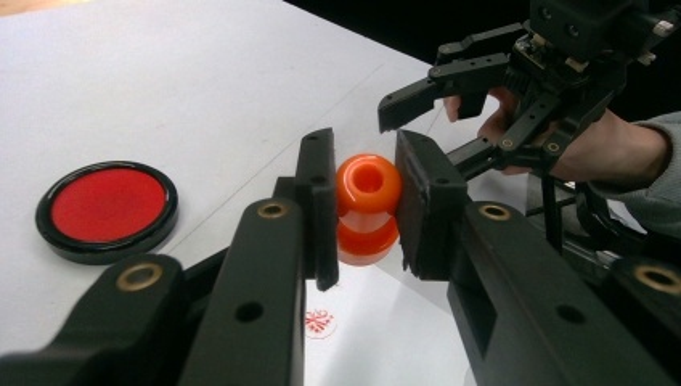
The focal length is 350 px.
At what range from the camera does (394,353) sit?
189mm

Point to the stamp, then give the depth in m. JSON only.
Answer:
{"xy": [367, 208], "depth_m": 0.095}

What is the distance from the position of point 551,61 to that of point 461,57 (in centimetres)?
5.3

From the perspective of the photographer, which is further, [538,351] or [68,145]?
[68,145]

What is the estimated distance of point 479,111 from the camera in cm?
25.7

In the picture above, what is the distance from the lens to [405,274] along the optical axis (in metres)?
0.23

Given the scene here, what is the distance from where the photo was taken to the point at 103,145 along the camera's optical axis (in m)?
0.24

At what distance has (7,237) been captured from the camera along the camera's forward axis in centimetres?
18.2

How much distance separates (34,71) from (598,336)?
0.38 meters

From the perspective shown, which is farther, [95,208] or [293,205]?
[95,208]

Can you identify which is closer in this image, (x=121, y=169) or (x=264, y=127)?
(x=121, y=169)

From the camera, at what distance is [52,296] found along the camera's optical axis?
167 mm

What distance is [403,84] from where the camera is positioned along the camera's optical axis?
415 millimetres

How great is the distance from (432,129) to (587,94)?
0.565 ft

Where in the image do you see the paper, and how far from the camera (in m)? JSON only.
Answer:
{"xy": [378, 330], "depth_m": 0.195}

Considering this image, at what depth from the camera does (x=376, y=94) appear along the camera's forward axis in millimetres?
384

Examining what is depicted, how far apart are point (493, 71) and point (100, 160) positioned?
26.3 centimetres

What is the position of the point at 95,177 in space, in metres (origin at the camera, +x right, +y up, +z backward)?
(-0.146, 0.009, -0.206)

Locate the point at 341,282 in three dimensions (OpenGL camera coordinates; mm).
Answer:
(0, -54, -211)
